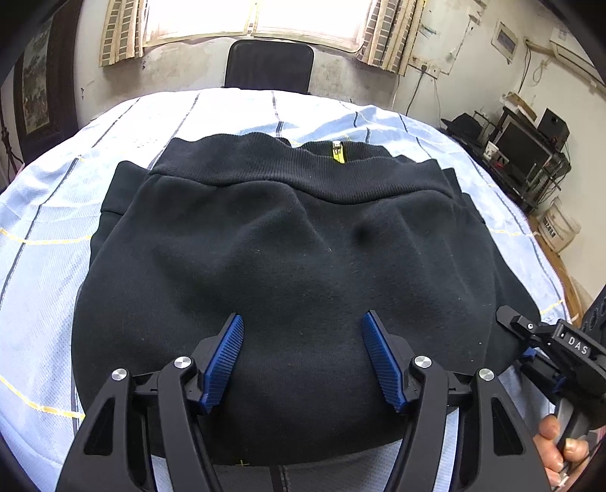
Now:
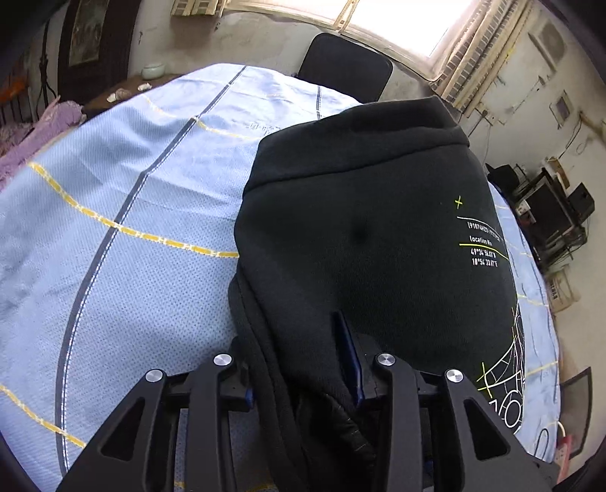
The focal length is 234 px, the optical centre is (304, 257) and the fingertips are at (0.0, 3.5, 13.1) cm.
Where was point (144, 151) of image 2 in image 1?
[43, 191]
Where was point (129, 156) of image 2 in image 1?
[35, 196]
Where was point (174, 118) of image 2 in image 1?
[65, 162]
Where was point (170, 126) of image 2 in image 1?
[61, 169]
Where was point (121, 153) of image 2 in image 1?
[30, 196]
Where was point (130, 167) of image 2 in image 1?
[34, 204]
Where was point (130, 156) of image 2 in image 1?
[36, 197]
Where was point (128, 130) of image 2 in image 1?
[33, 180]
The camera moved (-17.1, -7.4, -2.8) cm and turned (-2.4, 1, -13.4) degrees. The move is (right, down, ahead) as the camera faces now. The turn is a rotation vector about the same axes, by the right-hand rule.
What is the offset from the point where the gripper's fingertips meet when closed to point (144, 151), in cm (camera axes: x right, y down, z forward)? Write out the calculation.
In image 1: (43, 191)
Lens distortion: too large to triangulate
Estimated depth ≈ 16.4 cm
Right of the camera ≈ -15.0 cm
Down from the camera ≈ -10.0 cm
Offset = (right, down, depth) − fingertips = (-15.0, -10.0, 16.4) − (0.0, 3.5, 13.1) = (-15.0, -13.5, 3.3) cm
Between the fingers? no
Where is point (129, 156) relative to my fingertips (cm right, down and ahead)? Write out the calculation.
In image 1: (35, 196)
Lens distortion: too large to triangulate
Estimated depth ≈ 15.2 cm
Right of the camera ≈ -15.7 cm
Down from the camera ≈ -9.2 cm
Offset = (right, down, depth) − fingertips = (-15.7, -9.2, 15.2) − (0.0, 3.5, 13.1) = (-15.7, -12.7, 2.1) cm
Between the fingers? no
